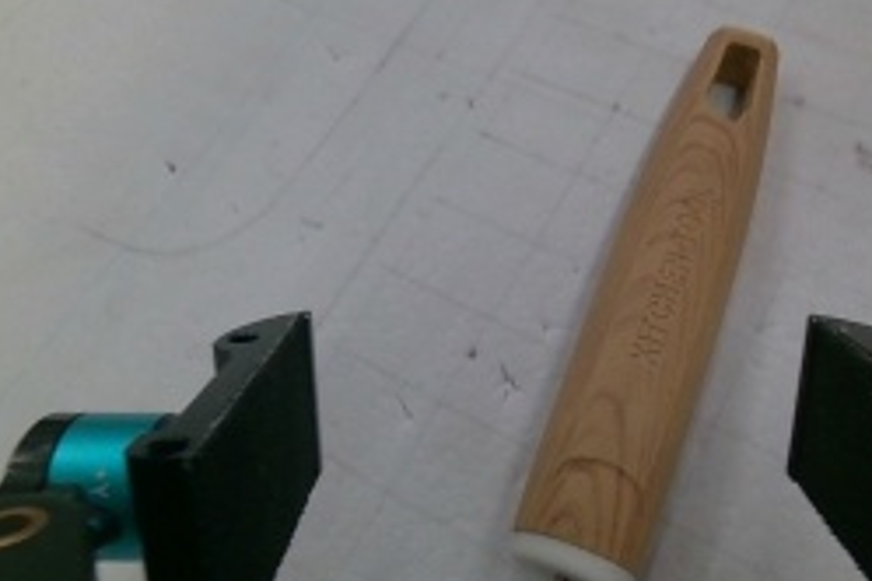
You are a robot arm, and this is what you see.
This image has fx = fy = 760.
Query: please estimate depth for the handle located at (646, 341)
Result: 5.1 in
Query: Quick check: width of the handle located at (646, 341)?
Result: 0.8 in
